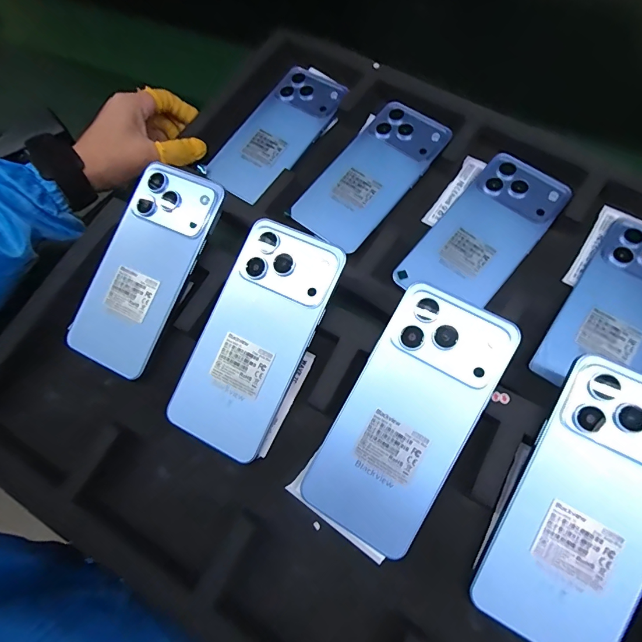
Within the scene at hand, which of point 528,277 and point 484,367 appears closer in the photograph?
point 484,367

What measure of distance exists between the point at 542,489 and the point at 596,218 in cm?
24.2

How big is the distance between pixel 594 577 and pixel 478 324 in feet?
0.498

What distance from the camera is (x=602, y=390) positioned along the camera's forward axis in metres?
0.223

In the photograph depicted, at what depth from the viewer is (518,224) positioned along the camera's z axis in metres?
0.333

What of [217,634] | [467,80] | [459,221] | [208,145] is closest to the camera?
[217,634]

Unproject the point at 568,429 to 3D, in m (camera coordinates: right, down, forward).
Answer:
(0.144, 0.063, 0.225)

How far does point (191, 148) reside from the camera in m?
0.377

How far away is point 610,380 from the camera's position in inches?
8.78

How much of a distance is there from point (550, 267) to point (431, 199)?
117 millimetres

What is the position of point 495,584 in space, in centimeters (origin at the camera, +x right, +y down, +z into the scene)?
(10.1, 15.2, 22.2)

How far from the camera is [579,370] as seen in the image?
23.1 centimetres

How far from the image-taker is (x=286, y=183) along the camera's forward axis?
36.2cm

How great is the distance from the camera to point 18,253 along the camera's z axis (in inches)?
12.49

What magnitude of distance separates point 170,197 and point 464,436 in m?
0.275

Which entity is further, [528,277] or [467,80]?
[467,80]

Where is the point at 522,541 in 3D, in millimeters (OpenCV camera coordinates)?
(117, 128, 224)

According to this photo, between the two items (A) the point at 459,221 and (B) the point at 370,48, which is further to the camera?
(B) the point at 370,48

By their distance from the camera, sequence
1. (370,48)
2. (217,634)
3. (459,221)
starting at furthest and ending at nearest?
(370,48), (459,221), (217,634)

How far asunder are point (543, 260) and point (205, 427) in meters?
0.301

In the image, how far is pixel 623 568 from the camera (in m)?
0.211

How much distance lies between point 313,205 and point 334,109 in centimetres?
11.4

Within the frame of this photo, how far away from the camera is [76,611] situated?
21.0 centimetres
